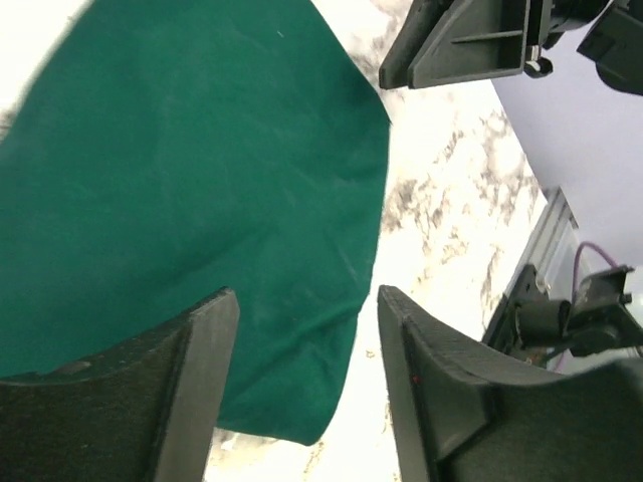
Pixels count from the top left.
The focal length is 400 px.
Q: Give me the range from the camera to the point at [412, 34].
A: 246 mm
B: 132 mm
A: A
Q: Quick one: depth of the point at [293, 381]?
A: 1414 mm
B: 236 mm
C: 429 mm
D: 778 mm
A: B
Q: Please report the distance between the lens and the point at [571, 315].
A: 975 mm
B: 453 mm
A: B
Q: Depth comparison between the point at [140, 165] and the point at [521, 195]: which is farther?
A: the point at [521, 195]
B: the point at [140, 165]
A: A
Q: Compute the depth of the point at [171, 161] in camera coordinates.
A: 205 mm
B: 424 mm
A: A
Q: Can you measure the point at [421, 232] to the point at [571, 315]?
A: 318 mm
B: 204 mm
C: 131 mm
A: B
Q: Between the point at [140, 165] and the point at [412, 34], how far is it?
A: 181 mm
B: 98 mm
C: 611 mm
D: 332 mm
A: A
